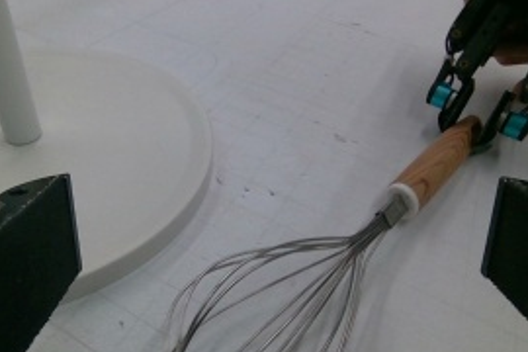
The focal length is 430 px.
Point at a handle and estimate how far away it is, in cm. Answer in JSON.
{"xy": [435, 161], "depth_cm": 24.0}
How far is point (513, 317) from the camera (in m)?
0.194
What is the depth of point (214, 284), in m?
0.188
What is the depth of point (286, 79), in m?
0.337
